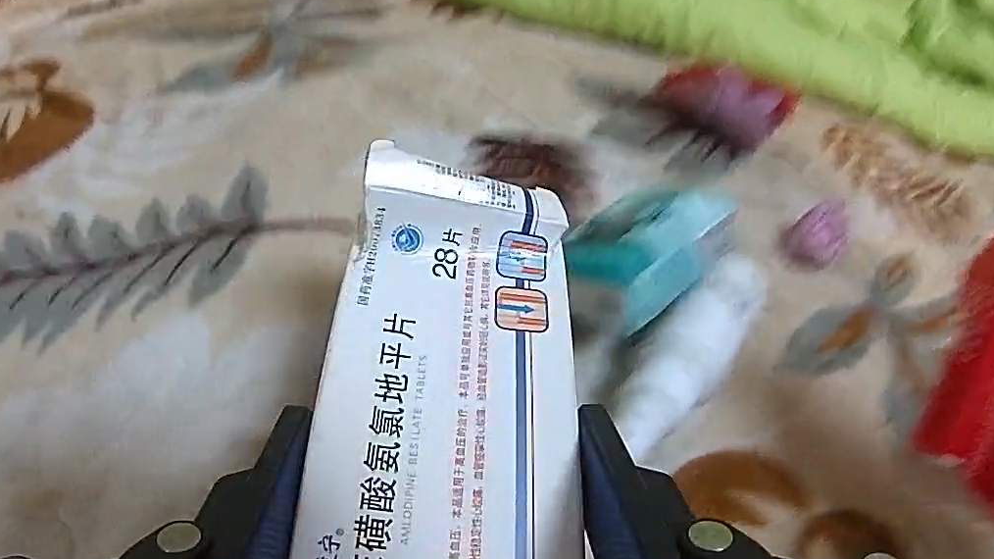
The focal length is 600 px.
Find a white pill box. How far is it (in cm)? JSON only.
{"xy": [440, 475], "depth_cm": 10.0}
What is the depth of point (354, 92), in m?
0.249
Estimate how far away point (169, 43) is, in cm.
30.9
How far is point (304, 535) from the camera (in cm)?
9.0
